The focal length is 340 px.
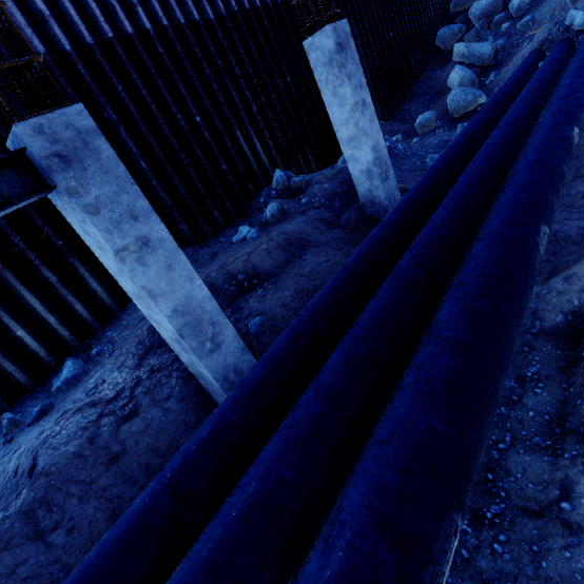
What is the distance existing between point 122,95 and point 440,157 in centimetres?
692

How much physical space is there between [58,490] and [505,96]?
1220cm

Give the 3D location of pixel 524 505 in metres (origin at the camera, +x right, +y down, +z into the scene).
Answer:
(2.22, 2.04, 3.13)

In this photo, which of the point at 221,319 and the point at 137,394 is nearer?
the point at 221,319

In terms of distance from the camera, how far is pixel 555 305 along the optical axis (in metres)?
4.73

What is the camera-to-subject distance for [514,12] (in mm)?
16108

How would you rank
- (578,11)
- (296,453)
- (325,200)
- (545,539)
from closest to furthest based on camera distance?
1. (296,453)
2. (545,539)
3. (325,200)
4. (578,11)

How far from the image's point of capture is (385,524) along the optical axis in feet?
5.89

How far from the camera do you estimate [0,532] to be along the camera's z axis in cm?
414

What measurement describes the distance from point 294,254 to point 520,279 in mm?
4548

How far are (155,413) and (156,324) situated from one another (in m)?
1.61

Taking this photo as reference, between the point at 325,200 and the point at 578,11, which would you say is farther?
the point at 578,11

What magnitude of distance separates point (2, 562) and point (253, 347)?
3.76 meters

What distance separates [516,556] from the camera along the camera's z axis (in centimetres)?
281

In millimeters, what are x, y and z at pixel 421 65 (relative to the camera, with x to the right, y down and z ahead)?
(6754, -11786, 17463)

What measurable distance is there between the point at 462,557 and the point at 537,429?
1.68 metres

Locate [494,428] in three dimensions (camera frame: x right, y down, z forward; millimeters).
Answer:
(2344, 1576, 3806)

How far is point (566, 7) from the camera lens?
13150mm

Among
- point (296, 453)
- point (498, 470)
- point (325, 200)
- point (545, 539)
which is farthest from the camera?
point (325, 200)

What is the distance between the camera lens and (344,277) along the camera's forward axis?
14.0 feet

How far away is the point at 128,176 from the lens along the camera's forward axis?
3485mm

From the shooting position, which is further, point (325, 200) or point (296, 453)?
point (325, 200)

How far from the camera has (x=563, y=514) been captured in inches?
115
